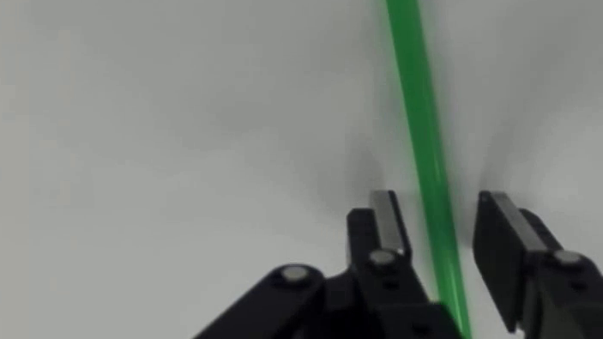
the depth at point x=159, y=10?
About 0.161 m from the camera.
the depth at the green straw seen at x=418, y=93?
About 0.158 m from the camera.
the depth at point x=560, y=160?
About 0.160 m from the camera.
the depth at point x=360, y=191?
About 0.169 m from the camera.
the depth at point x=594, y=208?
About 0.163 m from the camera.
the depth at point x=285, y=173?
About 0.170 m from the camera.
